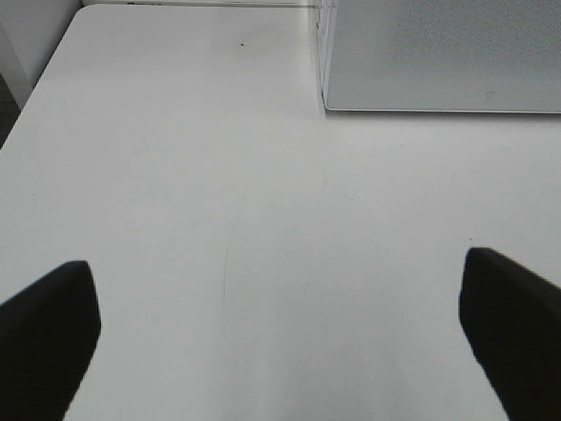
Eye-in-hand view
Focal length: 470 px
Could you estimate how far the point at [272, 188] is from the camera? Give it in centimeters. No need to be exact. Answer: 46 centimeters or so.
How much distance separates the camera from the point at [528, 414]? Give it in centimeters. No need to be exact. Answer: 10 centimeters from the camera.
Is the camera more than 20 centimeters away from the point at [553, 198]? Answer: yes
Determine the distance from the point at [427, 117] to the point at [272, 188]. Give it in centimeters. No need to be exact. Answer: roughly 20 centimeters
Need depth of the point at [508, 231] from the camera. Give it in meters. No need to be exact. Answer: Looks like 0.42 meters.
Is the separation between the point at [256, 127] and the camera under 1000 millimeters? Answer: yes
